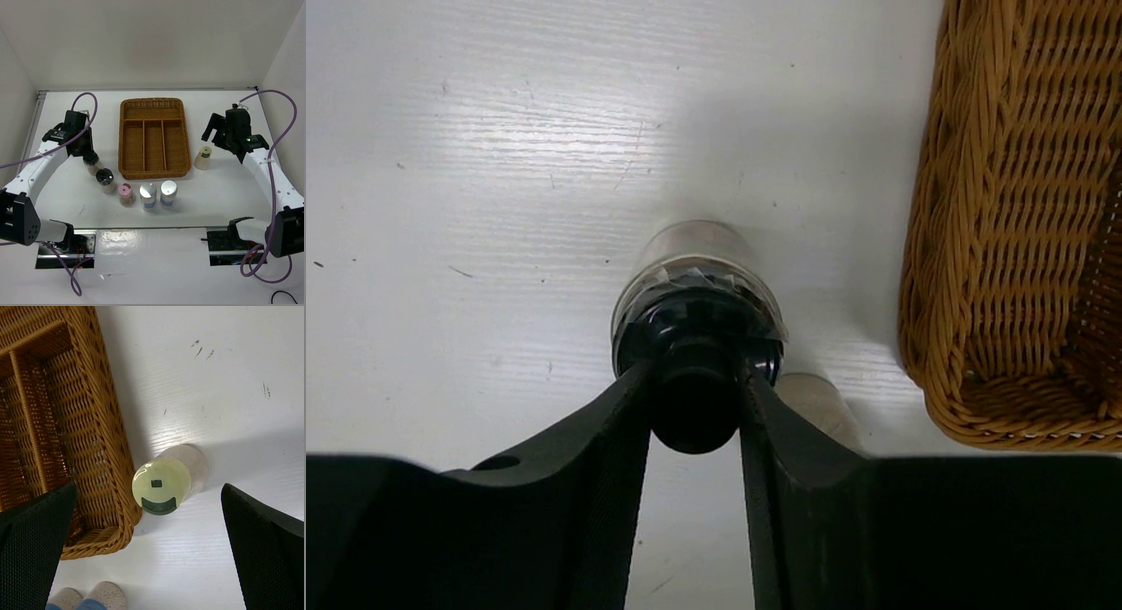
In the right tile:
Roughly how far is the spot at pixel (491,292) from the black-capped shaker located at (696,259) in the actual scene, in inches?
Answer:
5.6
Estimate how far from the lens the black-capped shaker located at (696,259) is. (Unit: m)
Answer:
0.174
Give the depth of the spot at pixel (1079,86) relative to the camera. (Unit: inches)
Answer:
9.4
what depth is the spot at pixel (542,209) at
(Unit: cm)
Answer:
25.1
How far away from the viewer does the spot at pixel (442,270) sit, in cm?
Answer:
25.7
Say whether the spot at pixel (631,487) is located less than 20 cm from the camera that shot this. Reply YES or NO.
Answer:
YES.
